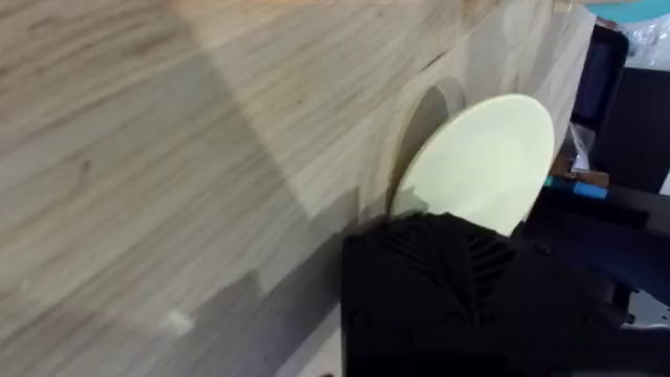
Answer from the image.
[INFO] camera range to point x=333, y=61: 12.6 centimeters
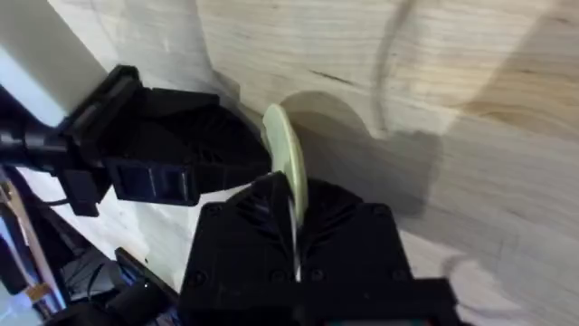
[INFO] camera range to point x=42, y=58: 18.1 centimeters
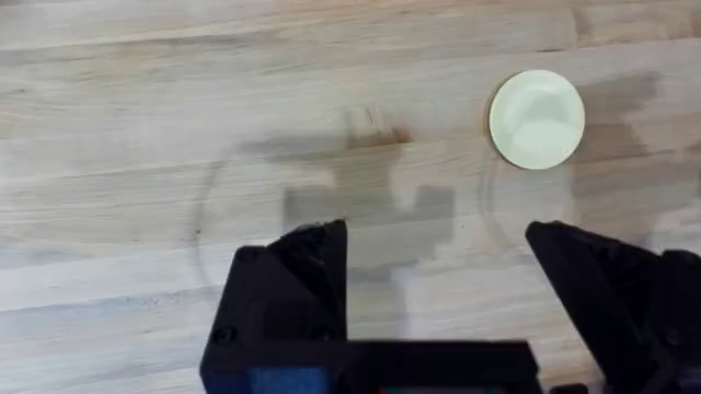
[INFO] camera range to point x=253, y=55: 44.2 centimeters
